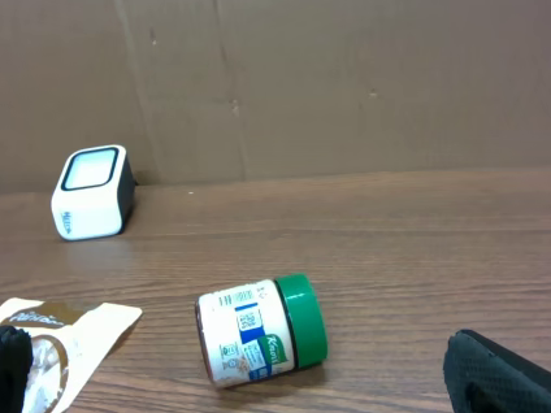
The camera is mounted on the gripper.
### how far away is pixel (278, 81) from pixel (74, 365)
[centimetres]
I'd say 42.1 centimetres.

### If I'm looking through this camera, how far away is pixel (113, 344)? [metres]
0.364 metres, roughly.

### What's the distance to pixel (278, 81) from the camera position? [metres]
0.577 metres.

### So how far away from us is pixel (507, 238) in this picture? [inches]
I'd estimate 17.3 inches.

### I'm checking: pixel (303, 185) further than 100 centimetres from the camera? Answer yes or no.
No.

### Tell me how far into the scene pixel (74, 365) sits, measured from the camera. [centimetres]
Looks like 34.5 centimetres.

